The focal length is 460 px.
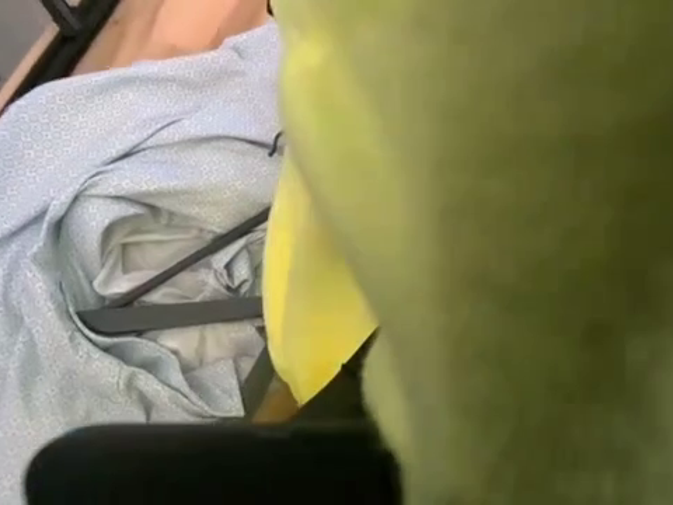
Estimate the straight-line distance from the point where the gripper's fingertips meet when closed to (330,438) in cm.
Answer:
7.6

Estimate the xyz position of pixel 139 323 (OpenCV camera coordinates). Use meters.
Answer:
(-0.161, 0.058, 0.389)

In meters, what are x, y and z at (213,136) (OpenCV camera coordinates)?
(-0.110, -0.105, 0.426)

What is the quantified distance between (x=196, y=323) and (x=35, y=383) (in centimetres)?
12.4

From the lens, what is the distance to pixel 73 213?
0.399 meters

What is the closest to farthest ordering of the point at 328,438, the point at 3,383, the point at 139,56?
1. the point at 328,438
2. the point at 3,383
3. the point at 139,56

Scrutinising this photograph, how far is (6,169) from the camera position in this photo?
397 millimetres

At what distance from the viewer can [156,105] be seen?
42.0 centimetres

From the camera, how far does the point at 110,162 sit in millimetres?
401

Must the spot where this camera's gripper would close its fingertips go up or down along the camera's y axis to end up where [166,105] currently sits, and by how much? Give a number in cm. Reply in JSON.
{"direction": "up", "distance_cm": 15.1}

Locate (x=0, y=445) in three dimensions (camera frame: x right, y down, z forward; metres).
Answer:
(-0.250, 0.145, 0.362)

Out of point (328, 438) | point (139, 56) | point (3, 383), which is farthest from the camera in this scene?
point (139, 56)

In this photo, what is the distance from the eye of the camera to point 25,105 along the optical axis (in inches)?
16.31

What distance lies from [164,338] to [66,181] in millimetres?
151

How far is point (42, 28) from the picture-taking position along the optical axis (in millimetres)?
455

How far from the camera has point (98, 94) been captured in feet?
1.373

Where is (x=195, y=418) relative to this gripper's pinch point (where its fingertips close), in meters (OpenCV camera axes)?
(-0.139, 0.121, 0.287)

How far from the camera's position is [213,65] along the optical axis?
17.25 inches

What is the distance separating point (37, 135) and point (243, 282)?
0.207m

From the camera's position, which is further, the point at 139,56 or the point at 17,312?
the point at 139,56

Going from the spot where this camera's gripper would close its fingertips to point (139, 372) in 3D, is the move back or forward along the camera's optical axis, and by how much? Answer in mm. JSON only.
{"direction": "forward", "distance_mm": 284}

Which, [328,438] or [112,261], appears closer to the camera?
[328,438]

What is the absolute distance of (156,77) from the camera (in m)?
0.429

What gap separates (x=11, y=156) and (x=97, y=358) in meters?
0.180

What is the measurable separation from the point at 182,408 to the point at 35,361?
117 millimetres

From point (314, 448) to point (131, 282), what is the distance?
40.2cm

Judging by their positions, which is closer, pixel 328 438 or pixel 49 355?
pixel 328 438
